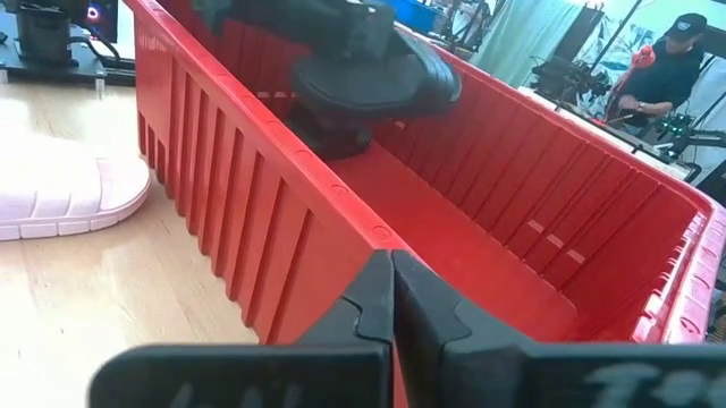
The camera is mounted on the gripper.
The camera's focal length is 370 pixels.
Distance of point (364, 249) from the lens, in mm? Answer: approximately 160 mm
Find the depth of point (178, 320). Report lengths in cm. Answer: approximately 32.2 cm
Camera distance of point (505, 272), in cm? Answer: approximately 52.7 cm
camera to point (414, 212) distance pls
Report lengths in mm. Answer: approximately 577 mm
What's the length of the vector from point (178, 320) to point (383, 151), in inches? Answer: approximately 18.8 in
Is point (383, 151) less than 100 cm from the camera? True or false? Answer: true
